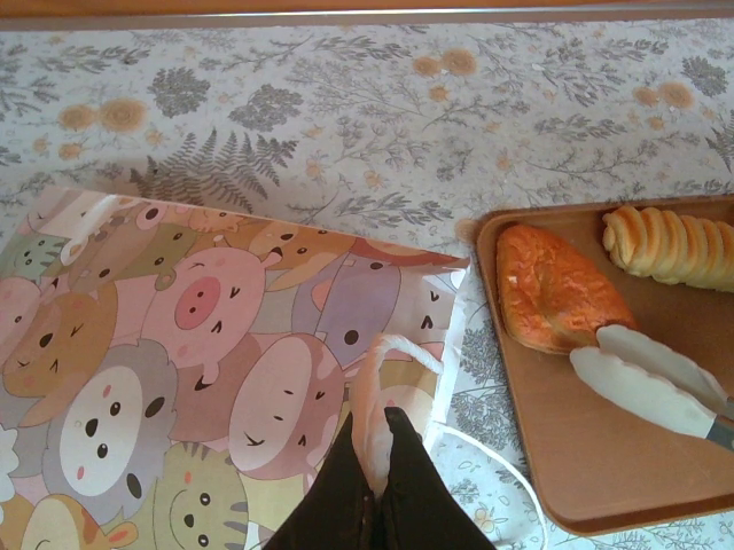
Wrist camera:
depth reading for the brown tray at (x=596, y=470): 35.3 cm
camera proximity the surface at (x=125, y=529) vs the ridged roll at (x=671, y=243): the surface at (x=125, y=529)
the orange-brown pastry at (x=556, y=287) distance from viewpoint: 36.6 cm
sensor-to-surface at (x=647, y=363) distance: 31.8 cm
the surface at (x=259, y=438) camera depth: 16.0 cm
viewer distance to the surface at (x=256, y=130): 43.8 cm
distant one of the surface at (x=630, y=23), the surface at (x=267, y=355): the surface at (x=630, y=23)
